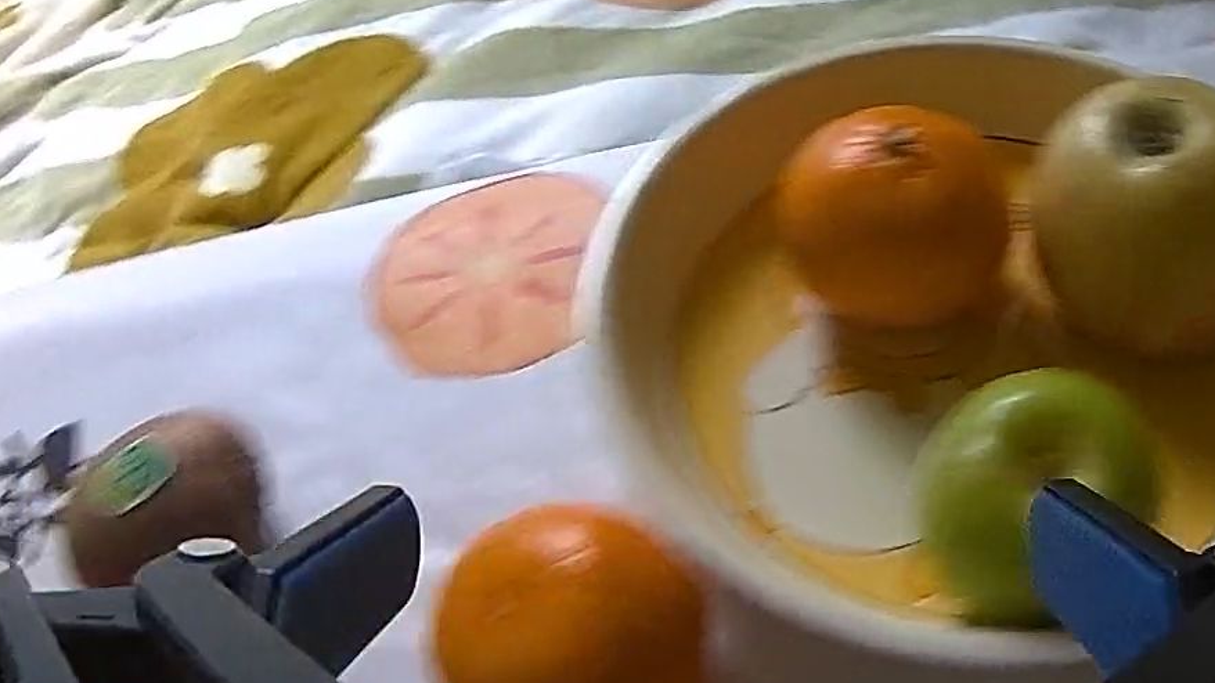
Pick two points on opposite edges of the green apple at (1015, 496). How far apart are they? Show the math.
Actual span ≈ 5.0 cm
Edge pixels: (941, 569), (1121, 394)
Span in pixels = √((1121 - 941)² + (569 - 394)²) = 251 px
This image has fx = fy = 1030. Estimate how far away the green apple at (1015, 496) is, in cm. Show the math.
Depth = focal length × actual span / span in pixels = 1030 × 5.0 / 251 = 20.5 cm
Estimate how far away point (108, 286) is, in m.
0.324
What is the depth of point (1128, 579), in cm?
10.5
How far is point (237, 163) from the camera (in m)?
0.658
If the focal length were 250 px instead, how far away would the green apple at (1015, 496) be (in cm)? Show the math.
Depth = focal length × actual span / span in pixels = 250 × 5.0 / 251 = 5.0 cm
